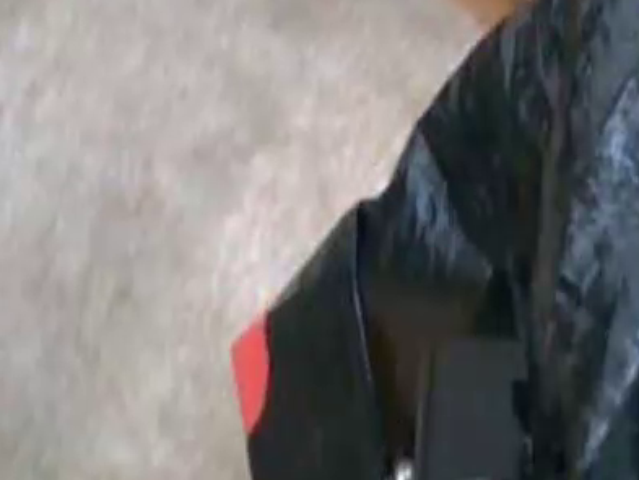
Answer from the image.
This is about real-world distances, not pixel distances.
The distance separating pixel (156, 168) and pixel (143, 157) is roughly 0.9 cm.
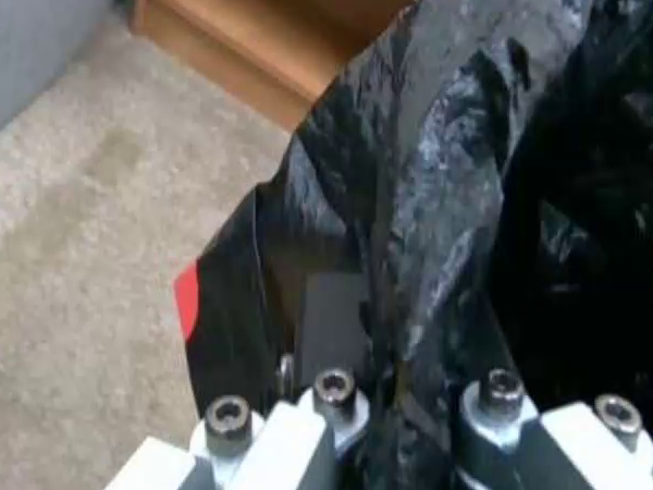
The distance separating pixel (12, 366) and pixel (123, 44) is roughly 46.0 cm.
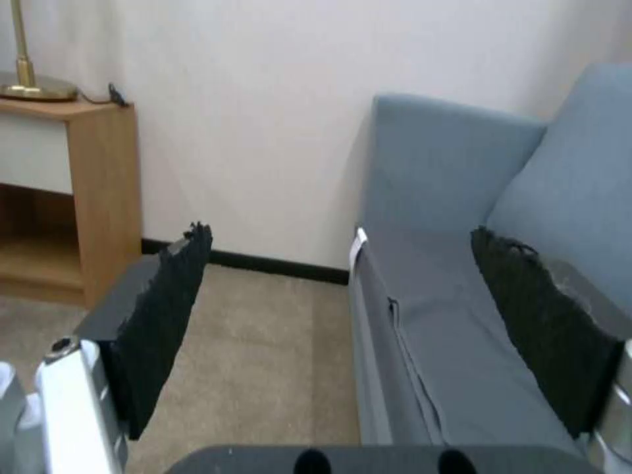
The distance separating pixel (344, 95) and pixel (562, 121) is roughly 63.1 cm.
